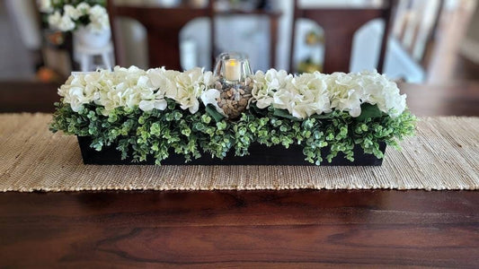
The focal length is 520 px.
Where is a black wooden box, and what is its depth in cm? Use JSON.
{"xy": [205, 158], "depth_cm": 107.5}
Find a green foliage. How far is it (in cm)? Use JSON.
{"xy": [231, 134], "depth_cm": 101.6}
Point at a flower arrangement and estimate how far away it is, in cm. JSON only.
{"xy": [209, 131], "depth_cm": 100.1}
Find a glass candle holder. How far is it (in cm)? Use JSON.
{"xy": [233, 82], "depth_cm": 104.3}
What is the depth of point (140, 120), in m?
0.998
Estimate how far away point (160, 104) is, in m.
1.001
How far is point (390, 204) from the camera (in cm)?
99.3
